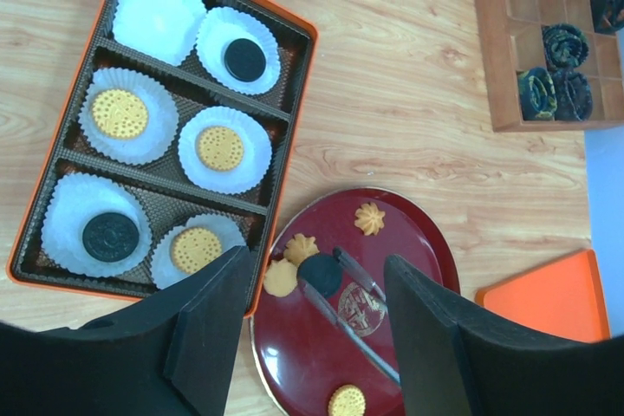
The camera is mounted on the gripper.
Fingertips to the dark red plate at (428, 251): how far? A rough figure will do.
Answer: 41 cm
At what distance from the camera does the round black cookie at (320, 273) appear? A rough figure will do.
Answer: 43 cm
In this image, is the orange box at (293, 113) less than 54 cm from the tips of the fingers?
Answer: Yes
